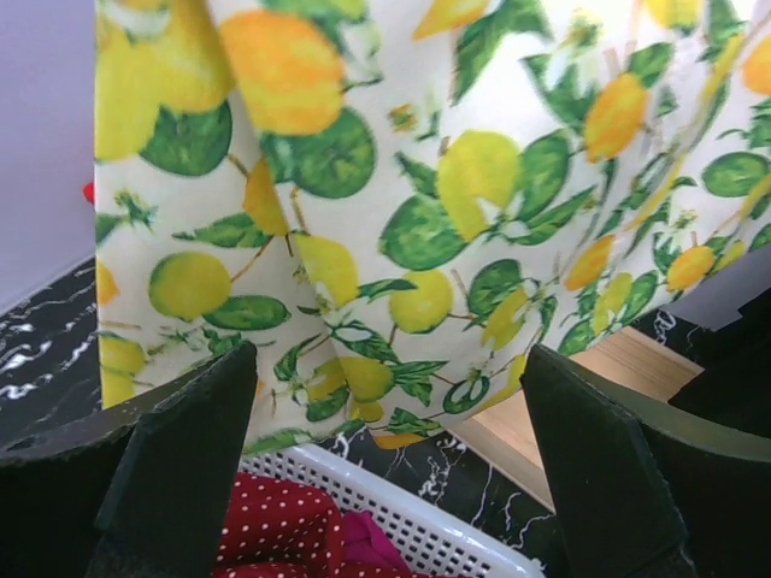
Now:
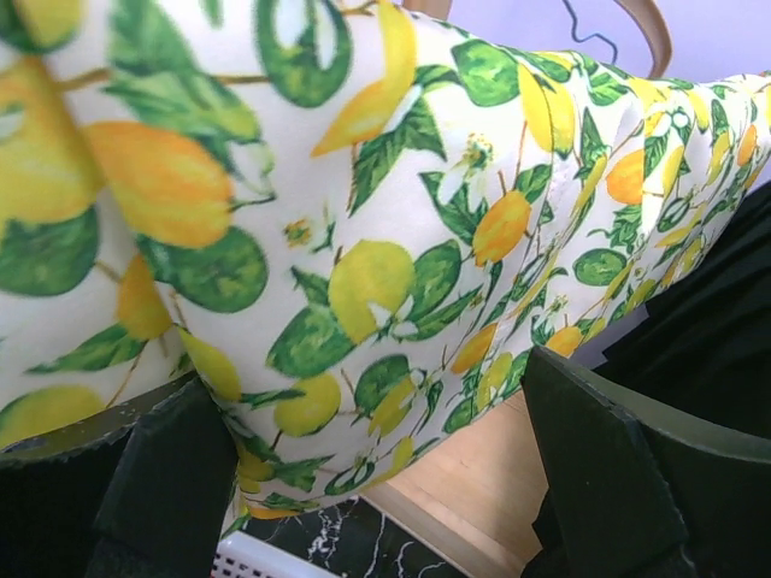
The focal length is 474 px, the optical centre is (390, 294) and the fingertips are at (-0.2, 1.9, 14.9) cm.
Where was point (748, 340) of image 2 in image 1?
out of view
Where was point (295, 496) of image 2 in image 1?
[416, 411]
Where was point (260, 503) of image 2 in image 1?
[385, 429]
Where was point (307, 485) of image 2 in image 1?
[425, 396]
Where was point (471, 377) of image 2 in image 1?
[587, 297]
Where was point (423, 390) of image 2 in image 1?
[536, 304]
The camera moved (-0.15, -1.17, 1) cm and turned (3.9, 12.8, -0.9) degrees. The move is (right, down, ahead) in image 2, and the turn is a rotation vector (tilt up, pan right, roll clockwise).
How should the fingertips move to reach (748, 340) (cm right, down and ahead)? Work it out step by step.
In image 1: out of view, so can't triangulate
Depth ≈ 28.0 cm
Right of the camera ≈ 21.5 cm
Down from the camera ≈ 2.8 cm
Offset = (right, down, depth) - fingertips = (21.5, 2.8, 28.0) - (-0.2, 1.9, 14.9) = (21.7, 0.9, 13.1) cm
Is that point where the fingertips would close? no
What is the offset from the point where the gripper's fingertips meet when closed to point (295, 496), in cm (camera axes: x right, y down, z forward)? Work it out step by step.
In image 1: (416, 411)
Lens distortion: small
Corrected for the turn = (416, 411) rotated by (-3.9, -12.8, 0.9) degrees = (307, 447)
Shift in y = 447 - 496 = -49 px
Pixels from centre = 447 - 294 = 153 px
Depth = (focal length · move down - pixels from centre · move ahead) / shift = (474 · (-1.17) - 153 · 1) / (-49) = (-554.58 - 153) / (-49) = -707.58 / (-49) = 14.4 cm
Right of the camera = (x - centre x) · depth / focal length = (295 - 390) · 14.4 / 474 = -2.9 cm
Down from the camera = (y - centre y) · depth / focal length = (496 - 294) · 14.4 / 474 = 6.1 cm
Offset = (right, down, depth) - fingertips = (-2.9, 6.1, 14.4) - (-0.2, 1.9, 14.9) = (-2.7, 4.2, -0.5) cm
Is that point where the fingertips would close? no
